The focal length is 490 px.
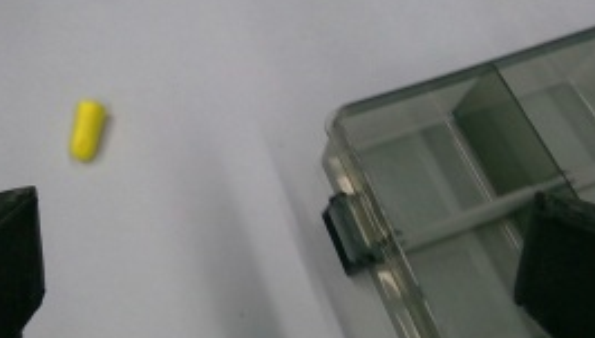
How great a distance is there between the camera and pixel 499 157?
7.96 inches

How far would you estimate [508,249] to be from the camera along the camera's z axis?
0.207 metres

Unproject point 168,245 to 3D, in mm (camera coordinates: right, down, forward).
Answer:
(-52, 31, 192)

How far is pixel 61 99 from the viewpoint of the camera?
0.211m

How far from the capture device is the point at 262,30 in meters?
0.238

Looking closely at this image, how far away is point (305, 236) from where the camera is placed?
7.88 inches

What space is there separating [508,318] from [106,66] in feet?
0.660

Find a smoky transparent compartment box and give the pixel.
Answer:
(540, 182)

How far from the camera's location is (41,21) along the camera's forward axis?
0.226 metres

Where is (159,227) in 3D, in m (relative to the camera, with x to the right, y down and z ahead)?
(-0.057, 0.024, 0.194)

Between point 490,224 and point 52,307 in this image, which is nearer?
point 52,307

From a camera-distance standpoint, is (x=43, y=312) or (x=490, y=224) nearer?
(x=43, y=312)

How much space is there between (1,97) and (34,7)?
5.3 cm

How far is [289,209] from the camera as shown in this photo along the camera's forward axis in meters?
0.204

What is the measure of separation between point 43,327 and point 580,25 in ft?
0.919

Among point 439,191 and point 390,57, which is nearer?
point 439,191

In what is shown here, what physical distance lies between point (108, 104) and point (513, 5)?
205 millimetres

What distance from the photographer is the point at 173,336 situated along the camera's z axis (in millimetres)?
179
